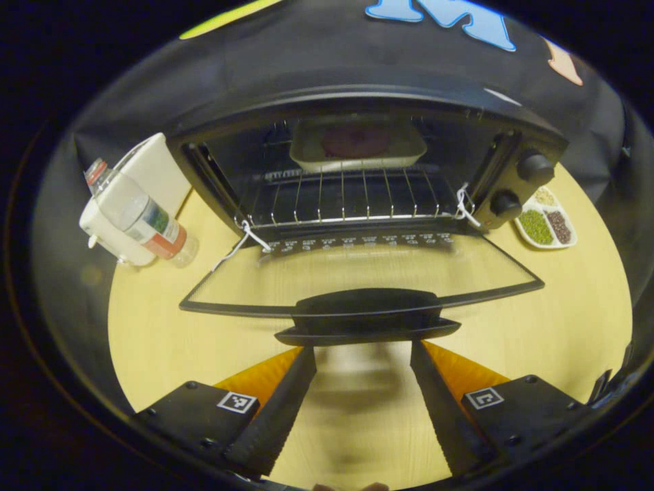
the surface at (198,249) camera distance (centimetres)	31.9
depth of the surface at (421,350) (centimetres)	11.8
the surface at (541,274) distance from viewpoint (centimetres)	19.2
